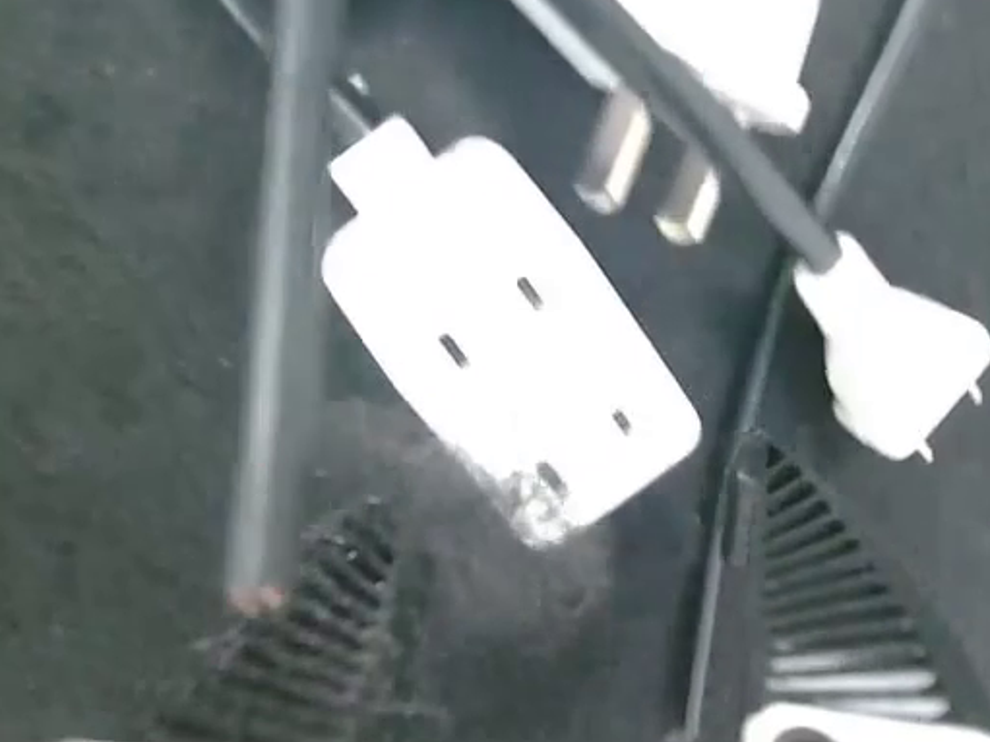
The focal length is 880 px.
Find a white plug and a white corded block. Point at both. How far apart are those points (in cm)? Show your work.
White plug: pixel (903, 355), depth ≈ 13.4 cm
White corded block: pixel (467, 287), depth ≈ 11.2 cm
Gap across the image ≈ 6.5 cm
Depth gap = 13.4 - 11.2 = 2.2 cm
Straight-line distance = √(gap across the image² + depth gap²) = √(6.5² + 2.2²) = 6.9 cm
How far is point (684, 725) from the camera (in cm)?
17.0
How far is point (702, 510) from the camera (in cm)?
15.3
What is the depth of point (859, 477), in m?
0.158
